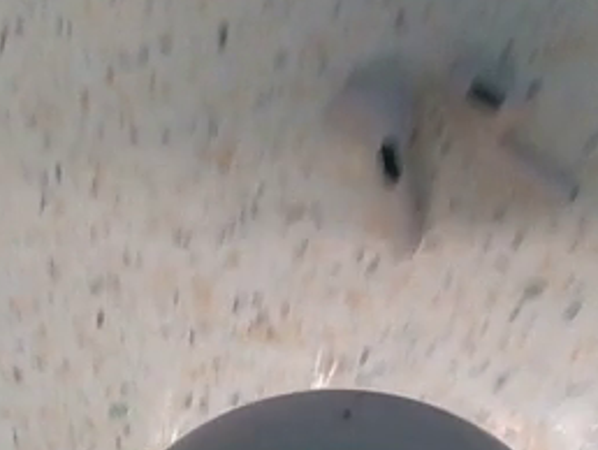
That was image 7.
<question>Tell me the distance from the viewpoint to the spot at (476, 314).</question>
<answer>174 millimeters</answer>
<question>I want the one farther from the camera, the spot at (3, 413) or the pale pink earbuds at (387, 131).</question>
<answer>the spot at (3, 413)</answer>
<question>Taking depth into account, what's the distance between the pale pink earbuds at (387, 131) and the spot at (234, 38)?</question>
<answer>35 millimeters</answer>
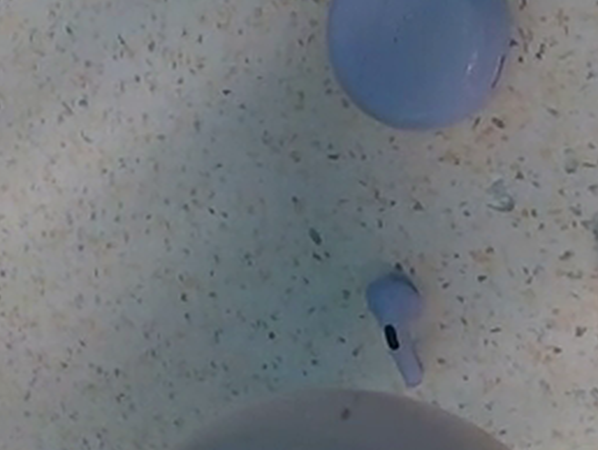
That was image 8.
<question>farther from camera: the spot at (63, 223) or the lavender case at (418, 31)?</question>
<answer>the spot at (63, 223)</answer>
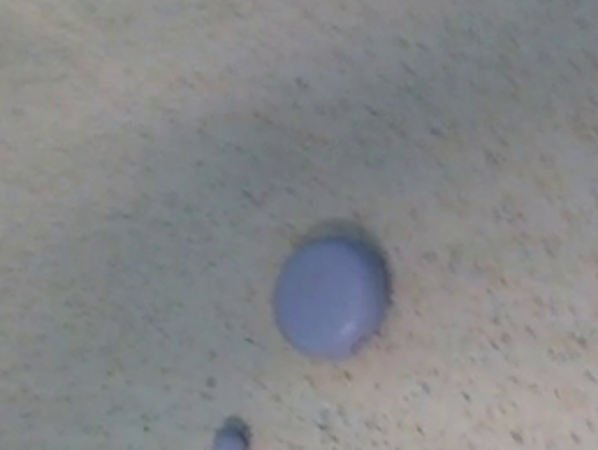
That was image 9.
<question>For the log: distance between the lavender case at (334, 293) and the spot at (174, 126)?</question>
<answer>152 millimeters</answer>
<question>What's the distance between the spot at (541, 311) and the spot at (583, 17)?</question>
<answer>116 millimeters</answer>
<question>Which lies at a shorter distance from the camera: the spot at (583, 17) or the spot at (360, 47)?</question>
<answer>the spot at (583, 17)</answer>
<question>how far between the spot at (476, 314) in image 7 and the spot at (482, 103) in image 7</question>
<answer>44 millimeters</answer>
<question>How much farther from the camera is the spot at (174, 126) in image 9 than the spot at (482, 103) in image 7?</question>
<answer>314 millimeters</answer>
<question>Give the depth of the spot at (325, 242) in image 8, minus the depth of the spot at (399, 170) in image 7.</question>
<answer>119 millimeters</answer>
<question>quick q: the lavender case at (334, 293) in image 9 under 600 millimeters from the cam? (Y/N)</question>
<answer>Y</answer>
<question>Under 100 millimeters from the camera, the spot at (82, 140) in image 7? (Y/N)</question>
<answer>N</answer>
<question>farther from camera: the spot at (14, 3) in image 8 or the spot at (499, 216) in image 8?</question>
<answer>the spot at (14, 3) in image 8</answer>
